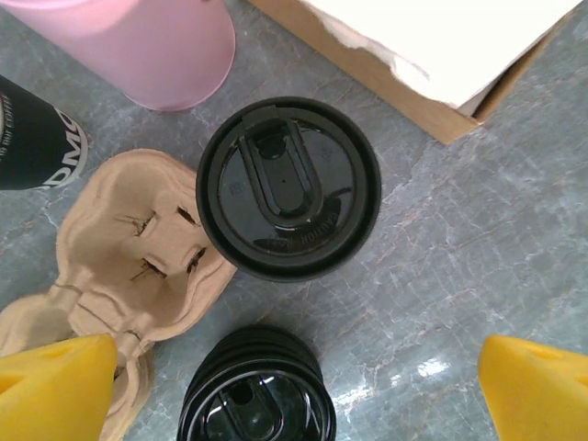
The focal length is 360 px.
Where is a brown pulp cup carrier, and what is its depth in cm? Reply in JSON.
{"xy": [141, 270], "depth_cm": 25.5}
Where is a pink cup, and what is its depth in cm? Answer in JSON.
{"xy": [166, 50], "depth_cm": 20.6}
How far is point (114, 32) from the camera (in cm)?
17.3
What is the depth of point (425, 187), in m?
0.278
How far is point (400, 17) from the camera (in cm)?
21.7
